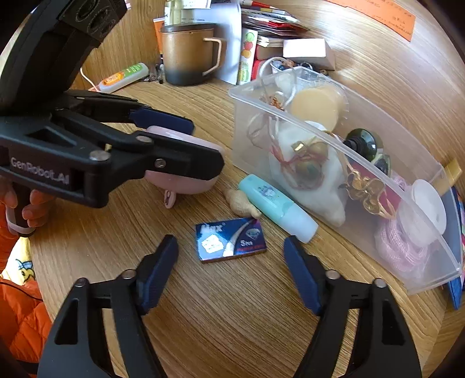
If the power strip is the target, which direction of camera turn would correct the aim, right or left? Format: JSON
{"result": "left"}

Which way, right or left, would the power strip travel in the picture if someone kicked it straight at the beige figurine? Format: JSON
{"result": "right"}

